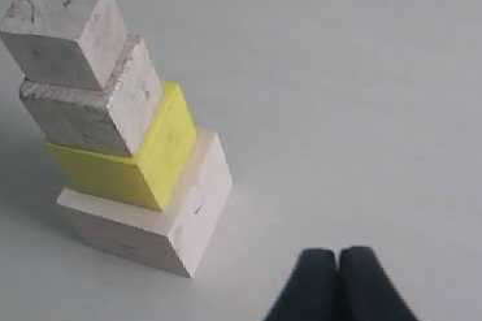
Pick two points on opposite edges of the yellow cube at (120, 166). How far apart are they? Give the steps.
True size ≈ 8.3 cm
Opposite edges: (76, 189), (196, 129)
Apparent size = √((196 - 76)² + (189 - 129)²) = 134 px
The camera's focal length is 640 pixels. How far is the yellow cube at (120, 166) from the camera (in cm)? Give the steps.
Depth = focal length · true size / apparent size = 640 · 8.3 / 134 = 39.6 cm
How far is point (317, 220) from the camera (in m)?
0.492
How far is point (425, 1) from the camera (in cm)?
61.5
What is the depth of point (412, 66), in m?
0.572
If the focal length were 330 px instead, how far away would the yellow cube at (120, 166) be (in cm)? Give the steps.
Depth = focal length · true size / apparent size = 330 · 8.3 / 134 = 20.4 cm
